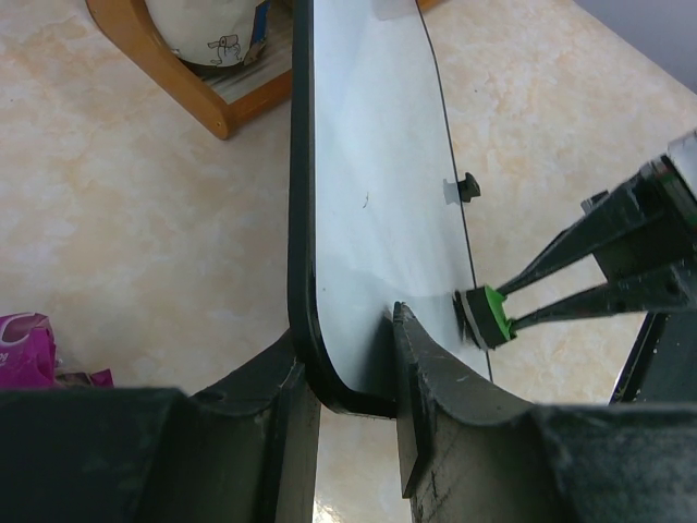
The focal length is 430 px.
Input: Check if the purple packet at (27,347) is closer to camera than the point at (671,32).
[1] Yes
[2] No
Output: [1] Yes
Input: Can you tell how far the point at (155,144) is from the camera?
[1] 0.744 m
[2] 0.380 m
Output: [2] 0.380 m
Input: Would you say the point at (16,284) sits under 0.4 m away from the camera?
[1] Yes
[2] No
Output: [1] Yes
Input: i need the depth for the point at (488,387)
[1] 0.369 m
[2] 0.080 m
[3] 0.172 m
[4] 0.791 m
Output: [2] 0.080 m
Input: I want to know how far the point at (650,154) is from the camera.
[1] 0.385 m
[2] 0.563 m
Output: [2] 0.563 m
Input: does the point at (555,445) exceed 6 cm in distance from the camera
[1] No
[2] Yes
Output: [1] No
